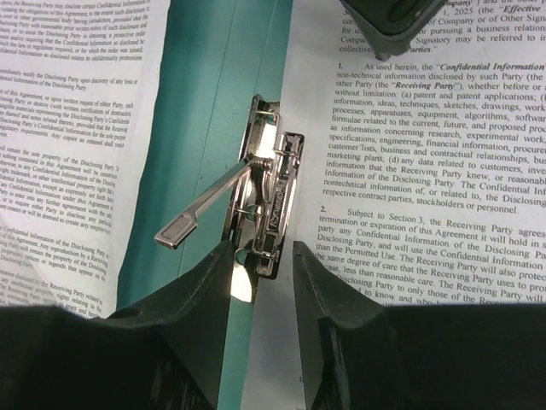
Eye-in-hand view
With respect to the gripper tips, the lateral displacement of the metal clip at pixel (269, 196) is 0.003m right.
